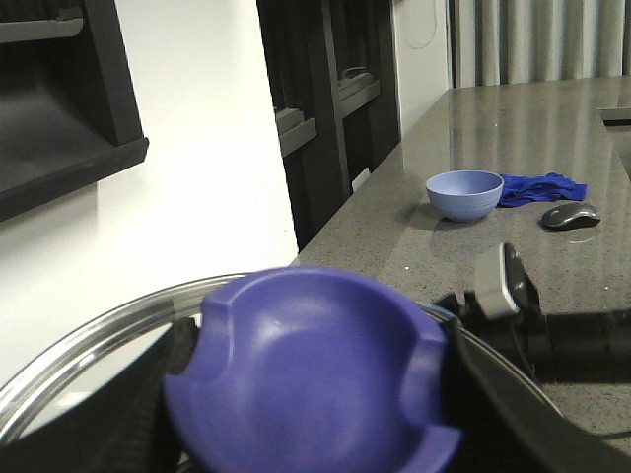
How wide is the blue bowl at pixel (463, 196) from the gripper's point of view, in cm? 12.7 centimeters
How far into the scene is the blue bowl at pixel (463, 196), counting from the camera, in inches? 34.5 inches
